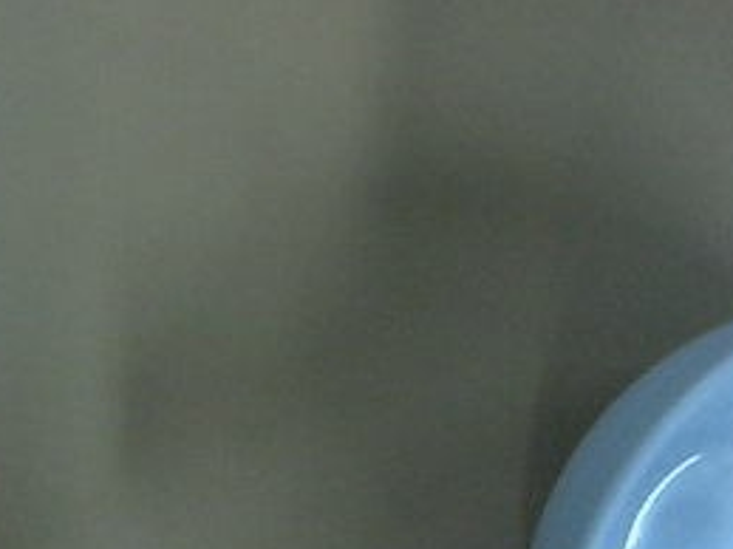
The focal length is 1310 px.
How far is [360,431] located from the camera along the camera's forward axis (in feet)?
0.832

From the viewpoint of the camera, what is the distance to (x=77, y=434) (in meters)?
0.238

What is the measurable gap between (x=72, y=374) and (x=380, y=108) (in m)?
0.075

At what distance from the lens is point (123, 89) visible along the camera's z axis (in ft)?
0.760

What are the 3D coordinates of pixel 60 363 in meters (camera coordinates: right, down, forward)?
(-0.055, 0.016, 0.236)

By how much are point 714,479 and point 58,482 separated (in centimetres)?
13.1

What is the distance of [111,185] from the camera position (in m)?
0.234

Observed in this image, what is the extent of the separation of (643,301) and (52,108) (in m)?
0.122

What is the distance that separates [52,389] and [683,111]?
0.133 meters

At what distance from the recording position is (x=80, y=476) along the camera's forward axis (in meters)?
0.240

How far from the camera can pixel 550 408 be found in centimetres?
26.4

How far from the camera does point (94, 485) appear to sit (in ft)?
0.790

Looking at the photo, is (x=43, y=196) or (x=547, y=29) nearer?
(x=43, y=196)

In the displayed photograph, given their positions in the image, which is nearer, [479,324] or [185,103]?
[185,103]

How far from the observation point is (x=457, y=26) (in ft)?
0.811

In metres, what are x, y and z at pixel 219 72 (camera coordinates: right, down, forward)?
(-0.027, -0.037, 0.236)

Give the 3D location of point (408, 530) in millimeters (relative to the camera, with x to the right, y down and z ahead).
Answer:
(8, 50, 259)

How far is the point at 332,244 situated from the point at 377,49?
1.47 inches

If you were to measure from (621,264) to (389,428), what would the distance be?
0.186 feet

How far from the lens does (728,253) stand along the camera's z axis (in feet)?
0.887
